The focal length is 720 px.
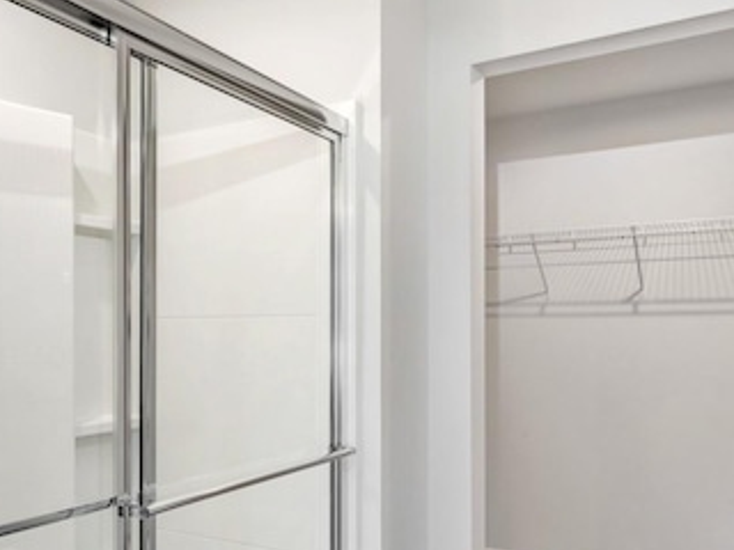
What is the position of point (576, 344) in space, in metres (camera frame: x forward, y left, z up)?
(3.60, -1.05, -0.36)

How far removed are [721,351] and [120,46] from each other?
9.67ft

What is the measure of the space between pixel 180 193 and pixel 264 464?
0.67 metres

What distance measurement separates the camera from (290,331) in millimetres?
1834

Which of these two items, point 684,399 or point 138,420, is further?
point 684,399

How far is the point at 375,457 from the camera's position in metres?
1.89

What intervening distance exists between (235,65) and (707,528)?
2.97 meters

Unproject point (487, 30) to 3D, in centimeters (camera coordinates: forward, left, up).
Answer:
(216, -35, 70)

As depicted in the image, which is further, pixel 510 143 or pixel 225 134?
pixel 510 143

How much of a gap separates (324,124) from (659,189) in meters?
2.15

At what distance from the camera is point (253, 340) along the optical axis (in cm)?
173

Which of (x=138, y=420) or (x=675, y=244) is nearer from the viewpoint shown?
(x=138, y=420)

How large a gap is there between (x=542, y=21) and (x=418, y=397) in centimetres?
112

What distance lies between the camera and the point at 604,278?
11.7ft

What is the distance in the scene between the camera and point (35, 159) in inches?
52.8

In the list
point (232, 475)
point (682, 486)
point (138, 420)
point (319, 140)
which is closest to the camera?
point (138, 420)

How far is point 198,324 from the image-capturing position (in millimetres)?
1552

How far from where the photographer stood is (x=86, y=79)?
1.33 meters

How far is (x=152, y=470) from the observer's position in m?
1.37

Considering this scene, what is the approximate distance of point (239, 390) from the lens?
5.47 feet

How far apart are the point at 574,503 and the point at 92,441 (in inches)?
112

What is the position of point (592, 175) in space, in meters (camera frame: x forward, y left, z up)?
(3.61, -1.11, 0.48)

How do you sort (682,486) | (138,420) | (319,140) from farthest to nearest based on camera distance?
(682,486), (319,140), (138,420)
